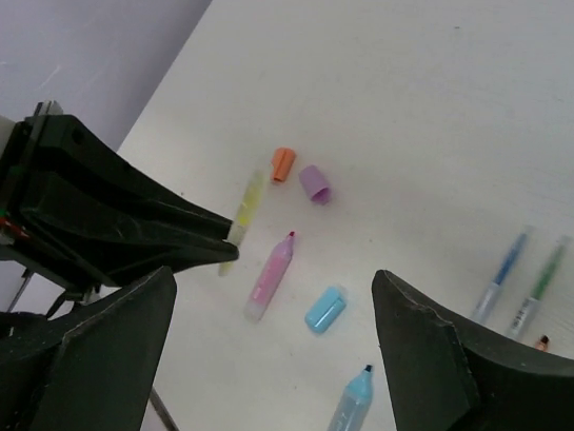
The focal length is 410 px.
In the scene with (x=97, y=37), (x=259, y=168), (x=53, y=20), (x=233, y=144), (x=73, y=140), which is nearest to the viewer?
(x=73, y=140)

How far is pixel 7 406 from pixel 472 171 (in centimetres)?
37.9

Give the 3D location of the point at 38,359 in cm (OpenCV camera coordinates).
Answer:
(-4.2, 2.5, 6.9)

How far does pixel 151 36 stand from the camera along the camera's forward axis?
77.8 centimetres

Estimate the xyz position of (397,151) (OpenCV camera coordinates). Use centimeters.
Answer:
(11.3, -6.5, 42.3)

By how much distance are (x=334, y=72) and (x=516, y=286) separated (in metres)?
0.331

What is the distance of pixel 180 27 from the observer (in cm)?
80.4

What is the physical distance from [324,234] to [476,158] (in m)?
0.163

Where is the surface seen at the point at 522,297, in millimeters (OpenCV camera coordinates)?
(181, 63, 309)

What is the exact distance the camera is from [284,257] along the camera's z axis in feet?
1.460

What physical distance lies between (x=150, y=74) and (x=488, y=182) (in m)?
0.672

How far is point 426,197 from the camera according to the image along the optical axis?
38.6cm

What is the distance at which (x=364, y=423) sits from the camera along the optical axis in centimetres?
34.1

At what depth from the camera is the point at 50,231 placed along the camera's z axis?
0.647ft

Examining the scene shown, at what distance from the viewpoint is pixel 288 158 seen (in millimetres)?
495

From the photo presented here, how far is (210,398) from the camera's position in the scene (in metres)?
0.444

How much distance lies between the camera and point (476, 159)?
1.216 ft

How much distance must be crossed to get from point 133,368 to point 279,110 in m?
0.479

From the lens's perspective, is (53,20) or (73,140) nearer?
(73,140)

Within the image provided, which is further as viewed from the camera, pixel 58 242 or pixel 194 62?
pixel 194 62

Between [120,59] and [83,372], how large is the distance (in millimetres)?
792

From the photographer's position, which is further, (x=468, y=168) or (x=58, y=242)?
(x=468, y=168)

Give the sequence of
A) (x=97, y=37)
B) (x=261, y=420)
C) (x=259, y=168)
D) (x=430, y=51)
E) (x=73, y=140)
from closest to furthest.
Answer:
(x=73, y=140) < (x=261, y=420) < (x=430, y=51) < (x=259, y=168) < (x=97, y=37)
